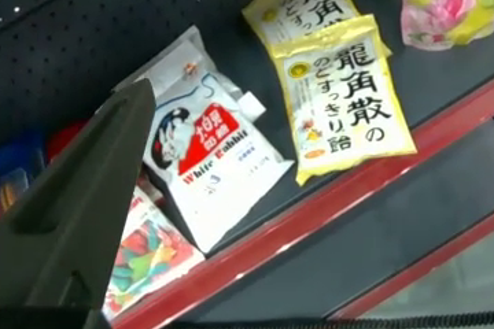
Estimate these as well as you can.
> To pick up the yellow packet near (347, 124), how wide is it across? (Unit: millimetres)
122
